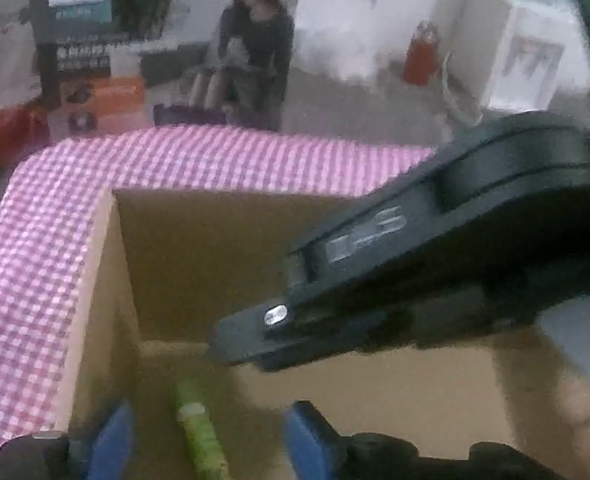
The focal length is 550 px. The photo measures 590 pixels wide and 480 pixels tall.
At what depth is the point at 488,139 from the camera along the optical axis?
0.107 m

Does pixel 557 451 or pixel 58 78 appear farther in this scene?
pixel 58 78

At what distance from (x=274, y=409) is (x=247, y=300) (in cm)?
6.0

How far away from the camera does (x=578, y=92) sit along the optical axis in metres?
1.753

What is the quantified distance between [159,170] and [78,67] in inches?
21.82

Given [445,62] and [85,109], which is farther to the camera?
[445,62]

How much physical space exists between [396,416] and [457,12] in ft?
5.026

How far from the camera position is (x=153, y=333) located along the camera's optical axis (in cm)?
30.0

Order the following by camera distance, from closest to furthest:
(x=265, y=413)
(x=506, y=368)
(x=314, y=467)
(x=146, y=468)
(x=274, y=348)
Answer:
(x=314, y=467) → (x=274, y=348) → (x=146, y=468) → (x=265, y=413) → (x=506, y=368)

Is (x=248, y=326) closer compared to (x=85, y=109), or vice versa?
(x=248, y=326)

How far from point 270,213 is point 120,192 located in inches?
2.66

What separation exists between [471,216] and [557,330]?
48 millimetres

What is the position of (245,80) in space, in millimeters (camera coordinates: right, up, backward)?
(-81, 282, -955)

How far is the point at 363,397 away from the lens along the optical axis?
0.981ft

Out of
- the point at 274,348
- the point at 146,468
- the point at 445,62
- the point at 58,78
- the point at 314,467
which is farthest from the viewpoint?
the point at 445,62

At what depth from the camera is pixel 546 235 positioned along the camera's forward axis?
116mm

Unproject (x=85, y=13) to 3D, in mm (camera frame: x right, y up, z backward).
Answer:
(-317, 365, -781)

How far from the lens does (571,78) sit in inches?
67.65

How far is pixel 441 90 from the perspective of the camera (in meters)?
1.528

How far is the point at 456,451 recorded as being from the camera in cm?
28.5

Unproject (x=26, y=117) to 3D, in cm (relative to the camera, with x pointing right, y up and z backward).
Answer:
(-52.7, 25.5, -99.8)

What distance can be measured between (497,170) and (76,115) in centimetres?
92.9

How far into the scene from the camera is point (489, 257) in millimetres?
125
